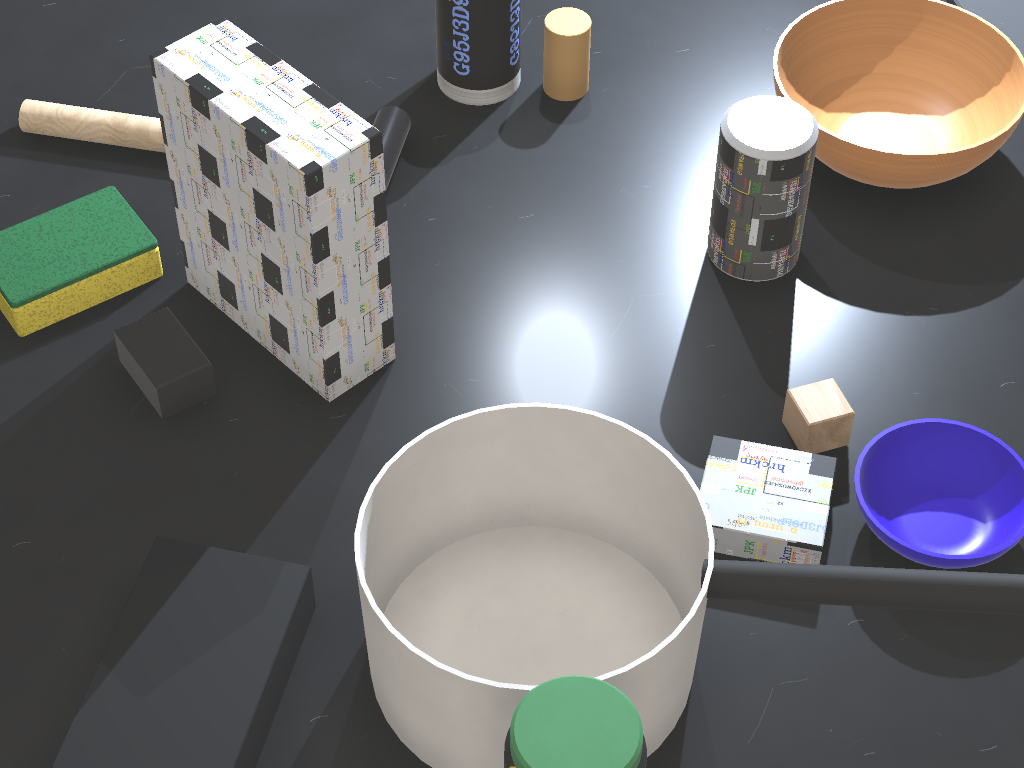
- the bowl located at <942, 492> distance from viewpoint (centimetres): 123
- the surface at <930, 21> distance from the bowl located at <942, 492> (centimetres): 43
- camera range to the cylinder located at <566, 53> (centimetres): 146
